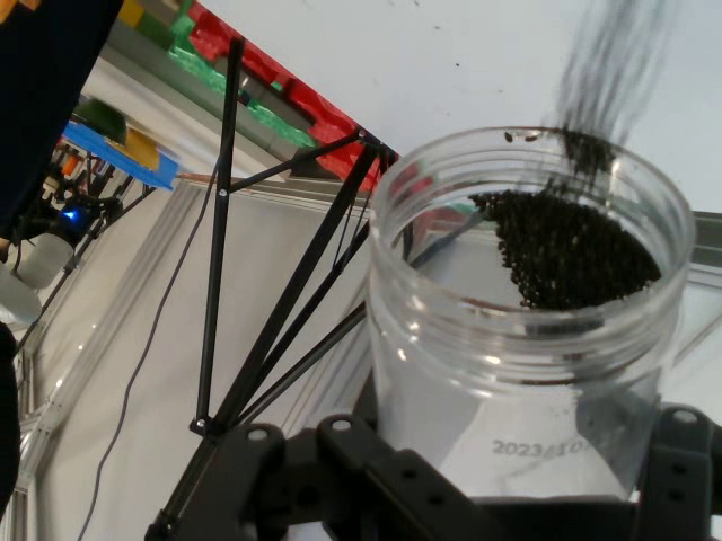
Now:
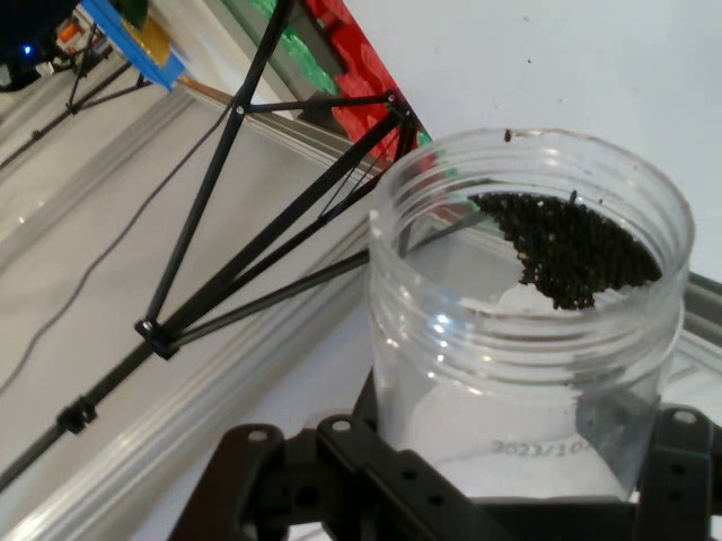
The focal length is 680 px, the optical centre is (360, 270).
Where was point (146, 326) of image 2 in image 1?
[200, 424]
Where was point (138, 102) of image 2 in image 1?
[150, 208]
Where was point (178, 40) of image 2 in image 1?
[162, 140]
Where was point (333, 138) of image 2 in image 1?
[326, 184]
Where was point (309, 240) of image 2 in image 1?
[335, 289]
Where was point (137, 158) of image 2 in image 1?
[163, 260]
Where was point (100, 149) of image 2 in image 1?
[129, 262]
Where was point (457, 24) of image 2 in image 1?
[381, 52]
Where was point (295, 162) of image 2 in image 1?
[303, 218]
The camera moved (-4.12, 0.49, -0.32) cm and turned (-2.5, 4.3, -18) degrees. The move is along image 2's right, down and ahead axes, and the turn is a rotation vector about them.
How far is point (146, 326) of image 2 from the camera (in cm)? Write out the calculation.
Match in image 1: (200, 424)
Lens distortion: small
Without the rotation = (200, 424) rotated by (2.5, -4.3, 18) degrees = (111, 331)
Parallax in x = 111 - 146 = -35 px
Pixels from centre = 111 - 360 = -249 px
Depth = (focal length * move right - pixels from centre * move ahead) / parallax = (680 * (-4.12) - (-249) * (-0.32)) / (-35) = (-2801.6 - 79.68) / (-35) = -2881.28 / (-35) = 82.3 cm
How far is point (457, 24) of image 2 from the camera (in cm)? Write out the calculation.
Match in image 1: (381, 52)
Lens distortion: small
Without the rotation = (381, 52) rotated by (2.5, -4.3, 18) degrees = (403, 30)
Parallax in x = 403 - 457 = -54 px
Pixels from centre = 403 - 360 = 43 px
Depth = (focal length * move right - pixels from centre * move ahead) / parallax = (680 * (-4.12) - 43 * (-0.32)) / (-54) = (-2801.6 - (-13.76)) / (-54) = -2787.84 / (-54) = 51.6 cm
